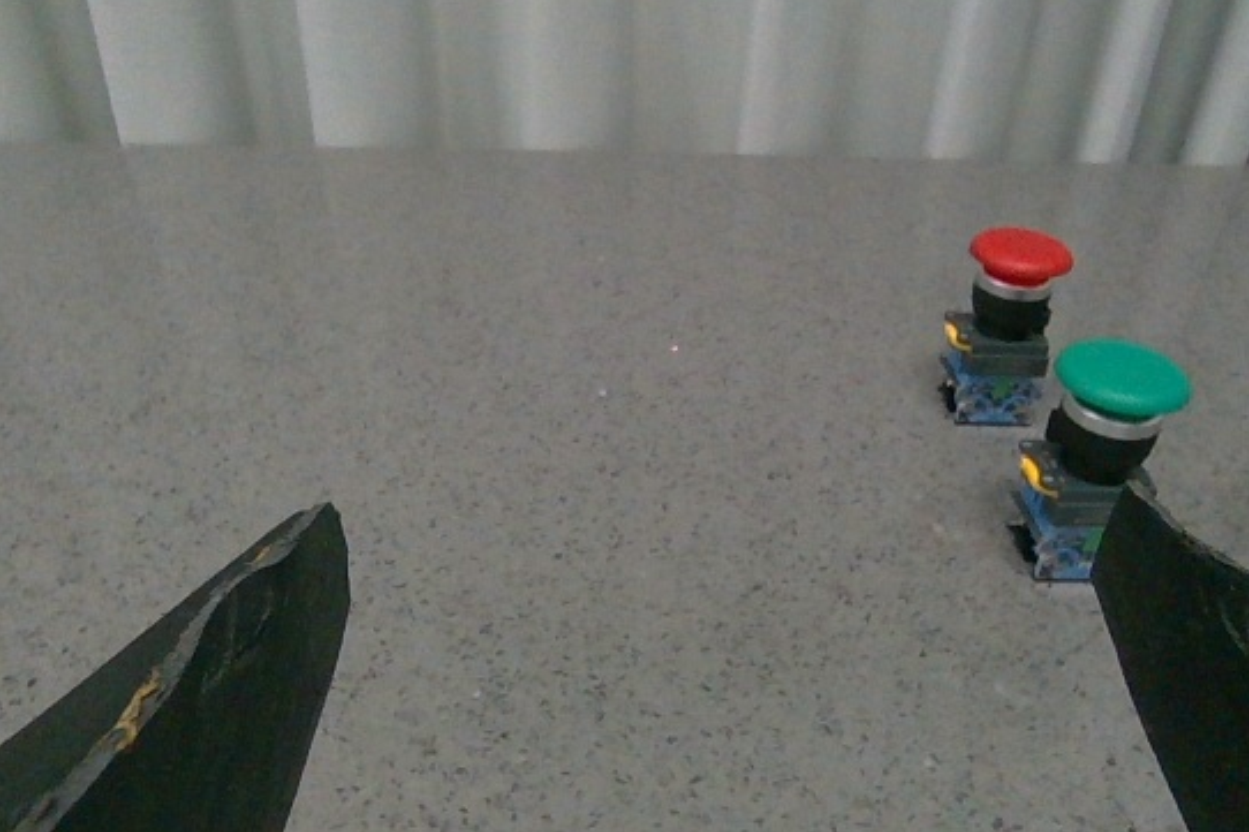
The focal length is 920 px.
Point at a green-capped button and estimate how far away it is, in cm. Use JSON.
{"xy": [1123, 379], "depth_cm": 27.2}
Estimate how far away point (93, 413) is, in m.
0.38
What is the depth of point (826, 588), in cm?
29.7
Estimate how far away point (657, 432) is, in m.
0.37
